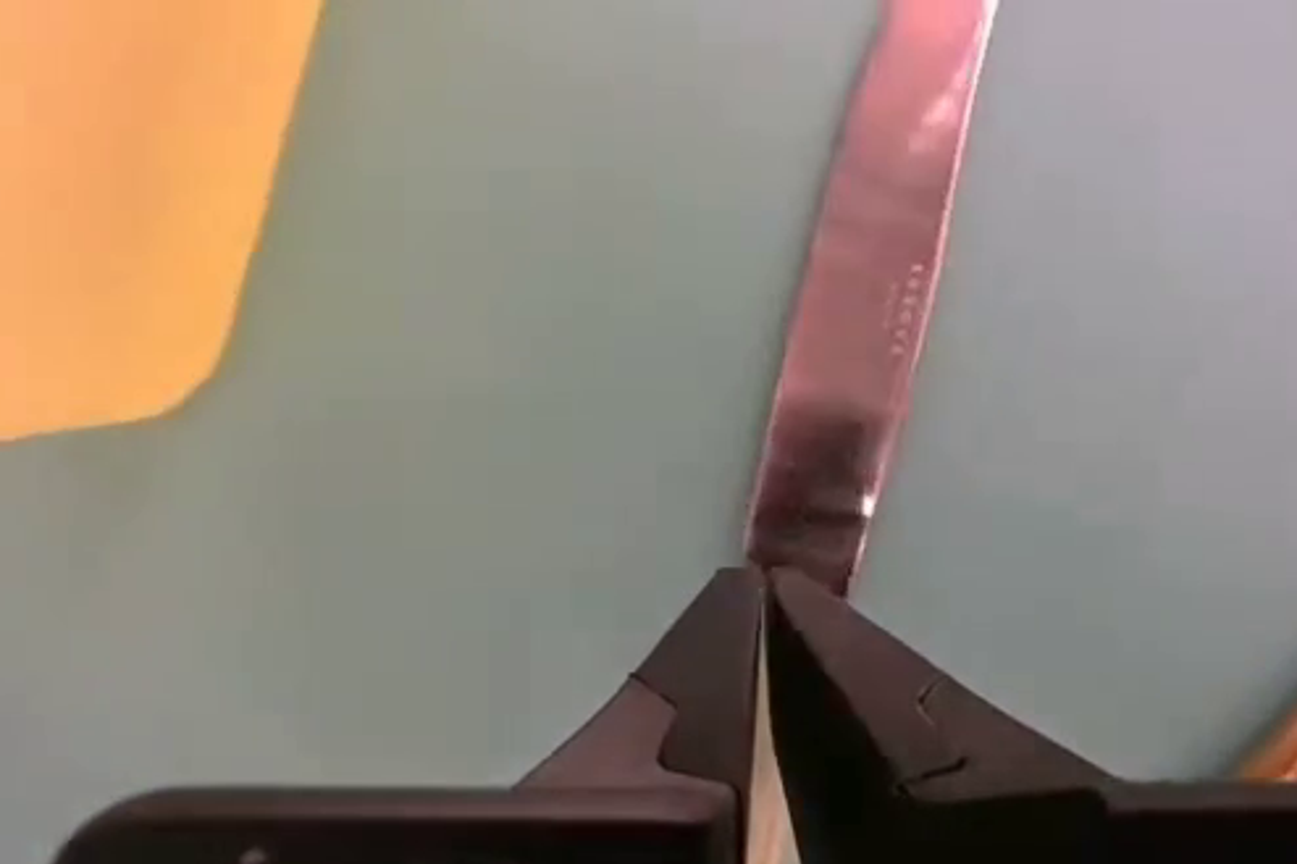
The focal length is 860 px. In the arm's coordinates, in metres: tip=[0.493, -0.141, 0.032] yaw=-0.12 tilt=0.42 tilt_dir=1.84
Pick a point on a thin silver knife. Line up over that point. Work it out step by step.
Thin silver knife: pixel (870, 290)
Spot straight below the gripper: (791, 584)
Gap right in the picture ≈ 0.013 m
Gap up in the picture ≈ 0.048 m
Picture right, in the arm's axes = (cos(yaw), sin(yaw)) = (cos(-0.12), sin(-0.12)) = (0.993, -0.120)
Picture up, in the arm's axes = (-sin(yaw), cos(yaw)) = (0.120, 0.993)
Move = gap right · picture right + gap up · picture up = 0.013 · (0.993, -0.120) + 0.048 · (0.120, 0.993) = (0.019, 0.046) m
Target = tip + move = (0.493, -0.141) + (0.019, 0.046) = (0.512, -0.095) m
Length of the move = √(0.019² + 0.046²) = 0.050 m
Lined up before moving (within 0.02 m)? 0.050 ≥ 0.02, so no
